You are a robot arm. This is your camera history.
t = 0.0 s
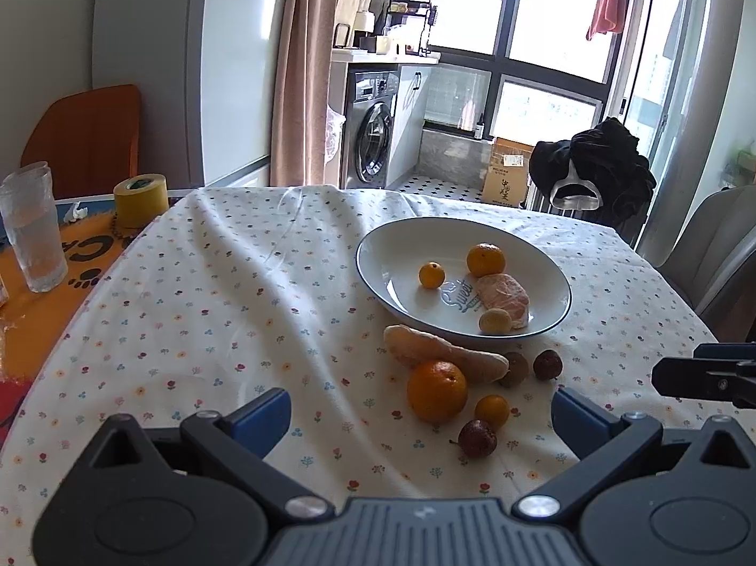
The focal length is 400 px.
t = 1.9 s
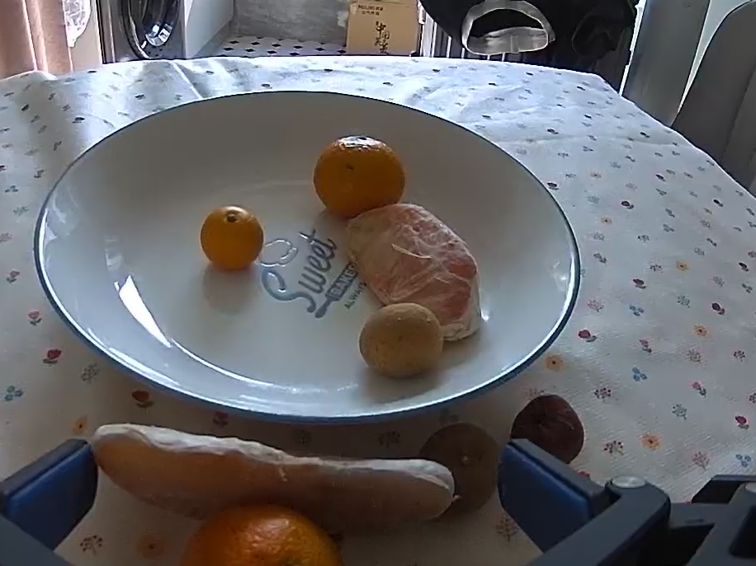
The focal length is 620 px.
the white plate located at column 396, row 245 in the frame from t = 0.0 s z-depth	413 mm
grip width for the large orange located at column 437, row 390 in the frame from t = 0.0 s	41 mm
